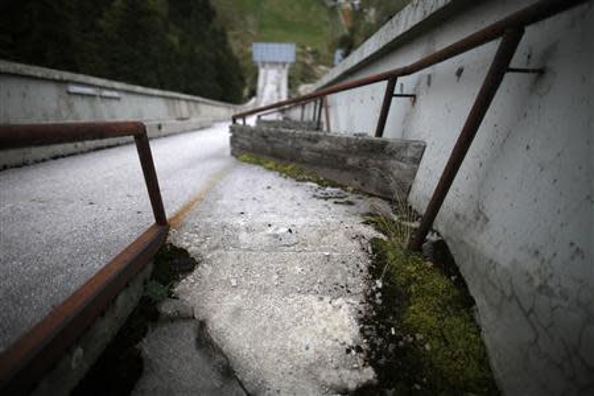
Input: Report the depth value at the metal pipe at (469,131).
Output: 117.8 centimeters
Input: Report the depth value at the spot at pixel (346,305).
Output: 121.6 centimeters
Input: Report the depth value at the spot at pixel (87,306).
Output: 96.0 centimeters
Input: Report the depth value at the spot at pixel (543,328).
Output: 93.6 centimeters
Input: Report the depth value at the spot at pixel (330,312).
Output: 119.6 centimeters
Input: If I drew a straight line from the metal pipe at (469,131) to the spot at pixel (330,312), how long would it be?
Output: 81.5 centimeters
